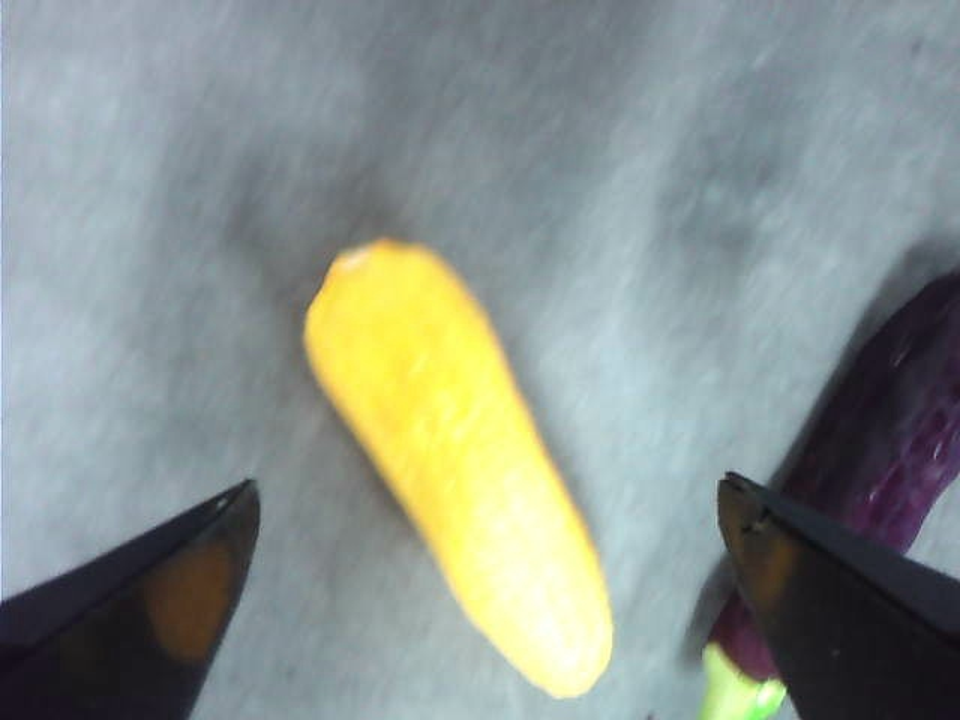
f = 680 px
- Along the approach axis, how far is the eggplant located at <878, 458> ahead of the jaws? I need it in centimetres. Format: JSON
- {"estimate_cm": 7.2}
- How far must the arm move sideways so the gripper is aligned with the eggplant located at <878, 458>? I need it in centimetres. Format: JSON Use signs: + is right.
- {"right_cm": 11.9}
